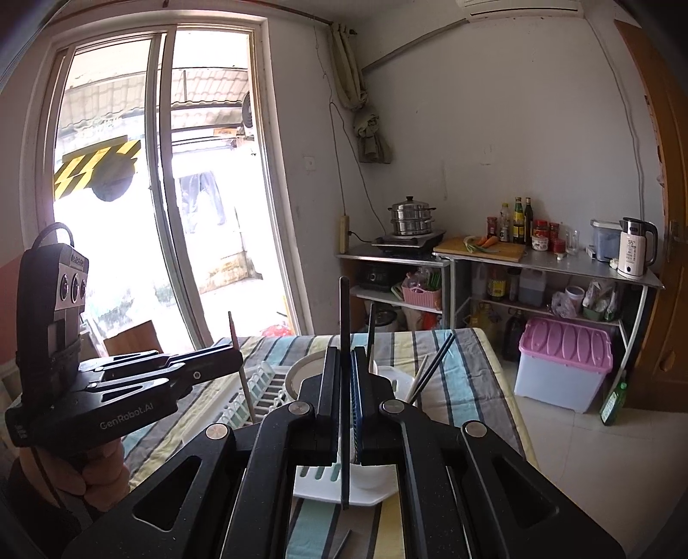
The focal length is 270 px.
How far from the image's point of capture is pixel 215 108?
2320mm

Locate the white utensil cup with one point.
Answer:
(404, 389)

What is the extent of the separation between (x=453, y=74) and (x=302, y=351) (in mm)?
1770

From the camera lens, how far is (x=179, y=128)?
216.6 centimetres

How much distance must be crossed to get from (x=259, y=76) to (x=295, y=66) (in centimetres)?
23.1

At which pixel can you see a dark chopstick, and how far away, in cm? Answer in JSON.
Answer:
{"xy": [345, 310], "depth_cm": 14.6}

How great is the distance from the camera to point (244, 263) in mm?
3568

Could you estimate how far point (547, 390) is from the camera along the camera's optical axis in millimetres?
943

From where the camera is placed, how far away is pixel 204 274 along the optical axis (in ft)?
9.539

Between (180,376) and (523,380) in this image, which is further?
(523,380)

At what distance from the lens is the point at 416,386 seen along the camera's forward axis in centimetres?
28.5

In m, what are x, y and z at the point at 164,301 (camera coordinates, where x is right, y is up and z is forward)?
(-0.914, -0.064, 1.140)

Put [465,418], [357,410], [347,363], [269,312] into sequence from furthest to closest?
[269,312] > [465,418] > [347,363] > [357,410]

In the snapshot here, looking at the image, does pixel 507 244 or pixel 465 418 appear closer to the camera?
pixel 465 418

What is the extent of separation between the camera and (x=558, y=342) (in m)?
0.955

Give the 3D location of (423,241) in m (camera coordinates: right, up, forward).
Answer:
(0.428, 0.245, 1.328)

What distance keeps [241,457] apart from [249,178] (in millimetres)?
3382

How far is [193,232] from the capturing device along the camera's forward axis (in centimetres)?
261.7

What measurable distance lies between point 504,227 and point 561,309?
57.7 cm
